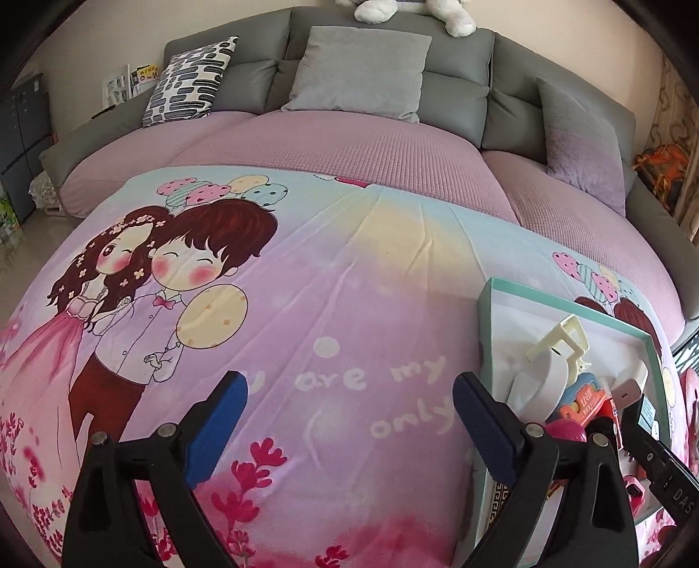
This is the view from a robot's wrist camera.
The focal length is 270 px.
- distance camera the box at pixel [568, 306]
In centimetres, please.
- About 20.1 centimetres.
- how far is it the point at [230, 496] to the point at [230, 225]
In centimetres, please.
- It's about 25.5 centimetres.
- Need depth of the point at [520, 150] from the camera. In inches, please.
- It's roughly 25.8 inches from the lens.
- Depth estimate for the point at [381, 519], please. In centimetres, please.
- Approximately 12.0 centimetres.
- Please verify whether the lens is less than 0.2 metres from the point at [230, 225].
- no
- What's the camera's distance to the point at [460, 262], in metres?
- I'd say 0.259 metres.
